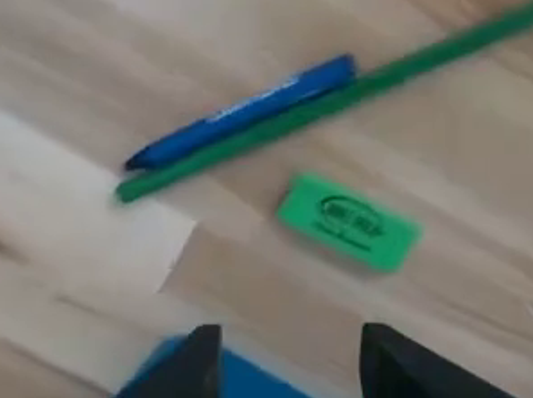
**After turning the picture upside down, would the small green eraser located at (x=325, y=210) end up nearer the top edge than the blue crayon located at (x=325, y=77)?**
Yes

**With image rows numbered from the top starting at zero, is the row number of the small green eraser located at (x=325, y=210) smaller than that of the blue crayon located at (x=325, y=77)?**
No

